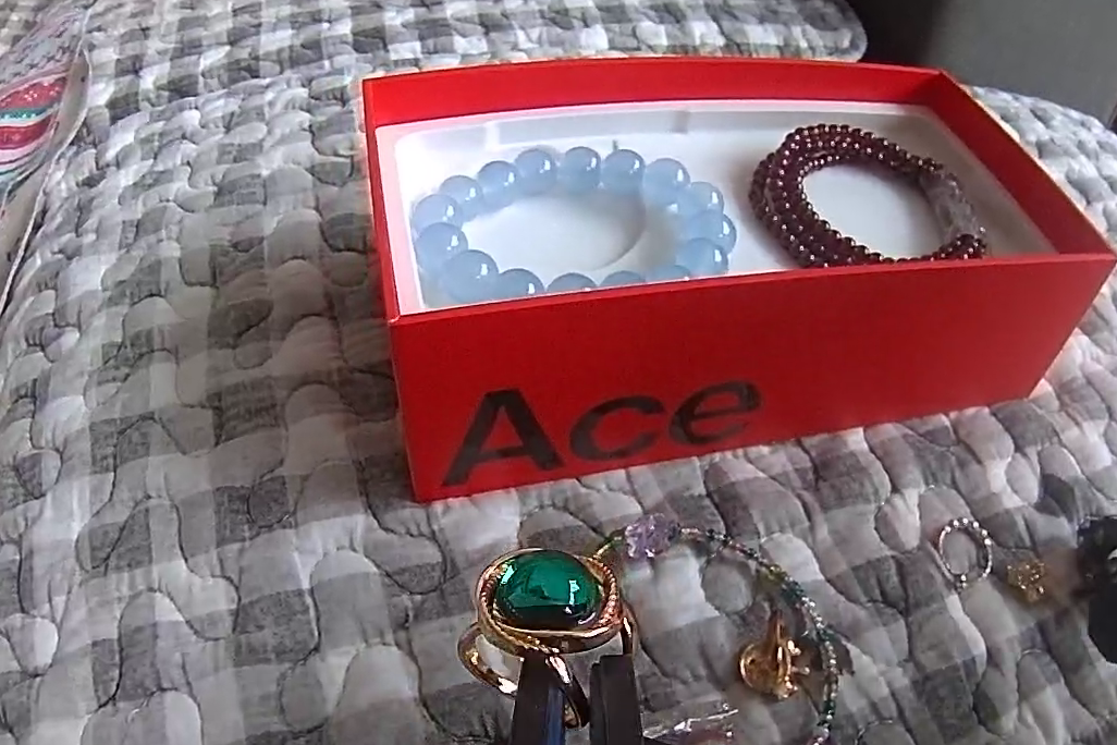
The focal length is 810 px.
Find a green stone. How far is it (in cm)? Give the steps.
Pixel: (550, 591)
Edges: (492, 591), (602, 591)
Size in the image = 602 - 492 = 110 px
True size ≈ 1.7 cm
Depth = focal length * true size / size in the image = 810 * 1.7 / 110 = 12.5 cm
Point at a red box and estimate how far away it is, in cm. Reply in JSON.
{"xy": [598, 380], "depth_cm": 16.2}
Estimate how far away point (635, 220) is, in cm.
18.5
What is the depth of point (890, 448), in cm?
20.2
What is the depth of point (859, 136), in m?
0.212
